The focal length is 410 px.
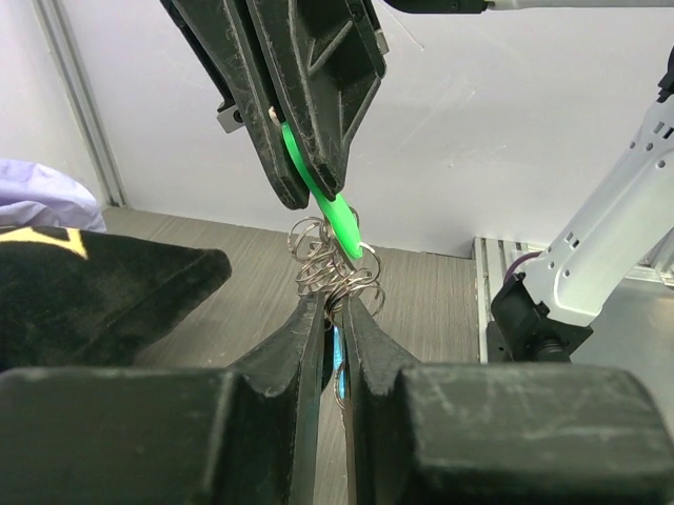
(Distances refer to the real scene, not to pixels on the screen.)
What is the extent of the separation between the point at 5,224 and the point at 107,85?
0.42 metres

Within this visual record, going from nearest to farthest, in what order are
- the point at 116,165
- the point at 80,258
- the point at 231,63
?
1. the point at 231,63
2. the point at 80,258
3. the point at 116,165

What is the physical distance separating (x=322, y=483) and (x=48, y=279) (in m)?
0.32

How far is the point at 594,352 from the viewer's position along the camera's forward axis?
21.01 inches

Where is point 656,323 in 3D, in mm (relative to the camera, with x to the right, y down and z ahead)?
(450, 98, 575)

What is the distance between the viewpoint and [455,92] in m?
0.61

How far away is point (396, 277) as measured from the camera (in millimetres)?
656

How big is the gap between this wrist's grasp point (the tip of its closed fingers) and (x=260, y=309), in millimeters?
462

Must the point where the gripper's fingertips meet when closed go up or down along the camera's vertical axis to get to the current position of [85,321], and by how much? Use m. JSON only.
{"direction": "down", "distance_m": 0.045}

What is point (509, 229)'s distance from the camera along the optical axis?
721 mm

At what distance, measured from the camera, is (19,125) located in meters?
0.65

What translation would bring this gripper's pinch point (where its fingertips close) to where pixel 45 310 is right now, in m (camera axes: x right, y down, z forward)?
(-0.249, 0.032, 0.202)

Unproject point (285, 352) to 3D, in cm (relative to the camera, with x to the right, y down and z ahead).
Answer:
(-1.1, 2.1, 8.9)

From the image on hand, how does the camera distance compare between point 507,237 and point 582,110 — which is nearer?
point 582,110

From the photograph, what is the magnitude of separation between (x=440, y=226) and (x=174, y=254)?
47.2 cm

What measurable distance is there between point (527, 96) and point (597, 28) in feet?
0.36

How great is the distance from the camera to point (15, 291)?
340 mm

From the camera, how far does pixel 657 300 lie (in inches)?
24.09

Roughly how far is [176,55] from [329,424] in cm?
61.2

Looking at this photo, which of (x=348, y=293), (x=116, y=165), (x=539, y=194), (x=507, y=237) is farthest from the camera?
(x=116, y=165)

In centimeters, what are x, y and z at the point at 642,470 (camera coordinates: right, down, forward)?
(2.2, 1.6, 3.0)

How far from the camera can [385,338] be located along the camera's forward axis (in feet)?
0.33

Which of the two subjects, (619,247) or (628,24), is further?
(628,24)

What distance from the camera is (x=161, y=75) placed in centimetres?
69.3

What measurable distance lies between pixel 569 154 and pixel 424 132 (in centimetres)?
22.1

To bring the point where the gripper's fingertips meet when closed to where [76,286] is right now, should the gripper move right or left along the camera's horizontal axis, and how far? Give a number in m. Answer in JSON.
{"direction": "left", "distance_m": 0.235}

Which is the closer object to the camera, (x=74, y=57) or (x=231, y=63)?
(x=231, y=63)
